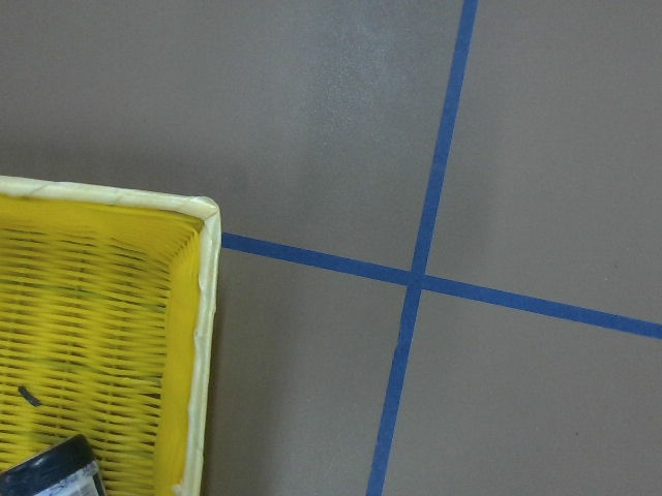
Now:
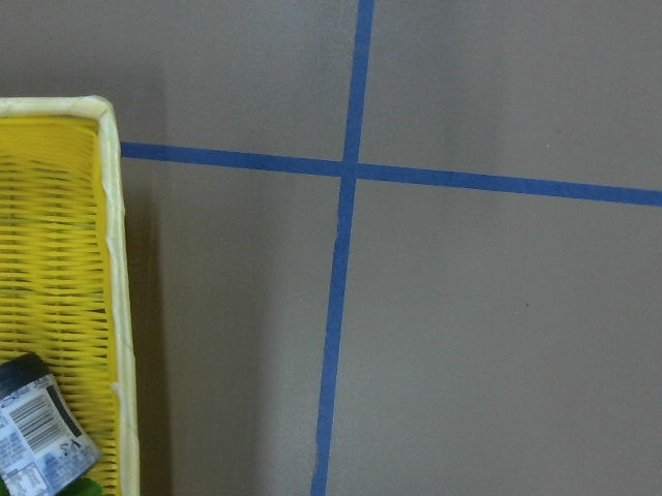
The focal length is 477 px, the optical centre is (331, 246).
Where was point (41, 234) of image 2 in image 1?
[107, 310]
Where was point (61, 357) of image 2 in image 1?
[106, 439]
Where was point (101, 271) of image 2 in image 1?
[164, 355]
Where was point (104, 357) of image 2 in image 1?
[152, 444]
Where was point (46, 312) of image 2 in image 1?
[97, 391]
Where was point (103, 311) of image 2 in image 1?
[159, 396]
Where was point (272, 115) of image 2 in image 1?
[348, 219]
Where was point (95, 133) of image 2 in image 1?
[197, 231]
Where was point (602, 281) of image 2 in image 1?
[649, 417]
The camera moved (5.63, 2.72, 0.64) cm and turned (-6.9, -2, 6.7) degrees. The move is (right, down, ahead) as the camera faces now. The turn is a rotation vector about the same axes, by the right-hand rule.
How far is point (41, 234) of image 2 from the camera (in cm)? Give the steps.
In image 1: (107, 310)
Lens distortion: small
With the camera's turn undone = (107, 310) rotated by (6.9, 2, -6.7) degrees = (135, 276)
Parallax in x = 135 − 41 = 94 px
Pixels from centre = 135 − 331 = -196 px
Depth = (focal length × move right − pixels from centre × move ahead) / parallax = (477 × 5.63 − (-196) × 0.64) / 94 = (2685.51 − (-125.44)) / 94 = 2810.95 / 94 = 29.9 cm
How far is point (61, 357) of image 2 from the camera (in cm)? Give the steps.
In image 1: (106, 439)
Lens distortion: small
With the camera's turn undone = (106, 439) rotated by (6.9, 2, -6.7) degrees = (154, 395)
Parallax in x = 154 − 61 = 93 px
Pixels from centre = 154 − 331 = -177 px
Depth = (focal length × move right − pixels from centre × move ahead) / parallax = (477 × 5.63 − (-177) × 0.64) / 93 = (2685.51 − (-113.28)) / 93 = 2798.79 / 93 = 30.1 cm
